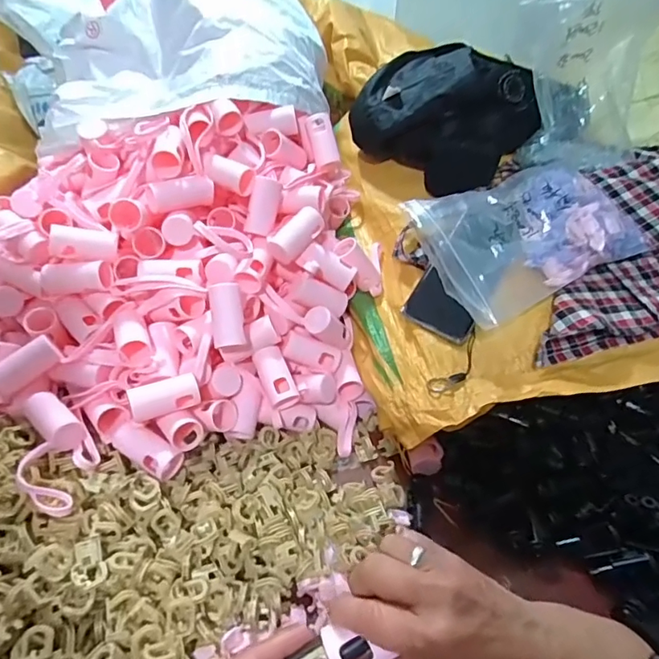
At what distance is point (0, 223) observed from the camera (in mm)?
529

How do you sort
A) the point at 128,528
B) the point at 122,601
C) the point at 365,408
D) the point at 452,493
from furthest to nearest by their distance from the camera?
the point at 365,408
the point at 452,493
the point at 128,528
the point at 122,601

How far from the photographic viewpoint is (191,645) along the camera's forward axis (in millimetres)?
396

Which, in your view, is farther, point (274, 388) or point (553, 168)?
point (553, 168)

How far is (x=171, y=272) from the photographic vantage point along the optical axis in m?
0.504

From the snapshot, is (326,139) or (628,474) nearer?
(628,474)

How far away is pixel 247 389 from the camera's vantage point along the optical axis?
52.4 centimetres

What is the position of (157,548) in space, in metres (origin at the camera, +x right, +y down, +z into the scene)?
(-0.146, 0.187, 0.430)

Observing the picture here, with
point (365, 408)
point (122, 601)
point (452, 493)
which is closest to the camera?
point (122, 601)

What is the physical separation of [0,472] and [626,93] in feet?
2.454

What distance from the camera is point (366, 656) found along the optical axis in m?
0.278

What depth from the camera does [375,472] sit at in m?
0.524

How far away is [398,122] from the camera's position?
1.983ft

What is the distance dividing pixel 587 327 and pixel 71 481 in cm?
49.5

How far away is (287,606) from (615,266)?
0.490 meters

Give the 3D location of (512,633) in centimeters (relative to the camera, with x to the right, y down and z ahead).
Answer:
(9.5, 15.9, 26.3)

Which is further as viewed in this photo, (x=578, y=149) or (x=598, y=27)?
(x=578, y=149)

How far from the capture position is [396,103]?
2.025 feet

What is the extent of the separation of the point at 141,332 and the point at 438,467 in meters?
0.326

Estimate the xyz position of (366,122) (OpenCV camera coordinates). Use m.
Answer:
(0.047, -0.267, 0.650)

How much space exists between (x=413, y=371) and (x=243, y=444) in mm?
198

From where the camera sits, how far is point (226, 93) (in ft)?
1.807

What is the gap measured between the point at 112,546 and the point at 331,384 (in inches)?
9.96
